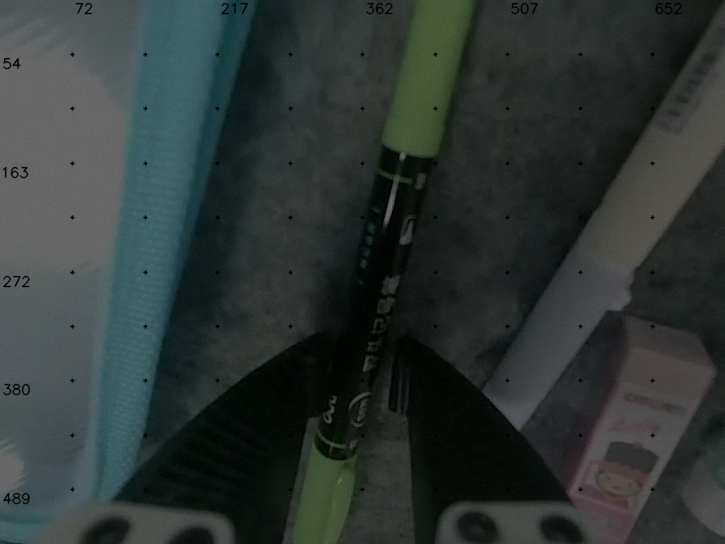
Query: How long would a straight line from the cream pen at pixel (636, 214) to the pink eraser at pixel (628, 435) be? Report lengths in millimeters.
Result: 48 millimetres
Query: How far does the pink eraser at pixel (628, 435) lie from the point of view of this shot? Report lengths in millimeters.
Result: 106 millimetres
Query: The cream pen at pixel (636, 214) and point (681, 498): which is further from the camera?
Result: point (681, 498)
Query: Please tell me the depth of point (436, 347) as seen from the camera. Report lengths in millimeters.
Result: 118 millimetres
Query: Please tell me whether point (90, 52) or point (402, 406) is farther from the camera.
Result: point (402, 406)
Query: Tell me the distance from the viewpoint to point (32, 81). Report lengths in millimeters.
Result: 92 millimetres
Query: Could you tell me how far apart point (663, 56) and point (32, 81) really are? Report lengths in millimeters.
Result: 111 millimetres
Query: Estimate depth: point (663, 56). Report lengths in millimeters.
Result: 88 millimetres
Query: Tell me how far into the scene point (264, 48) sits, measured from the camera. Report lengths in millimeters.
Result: 87 millimetres
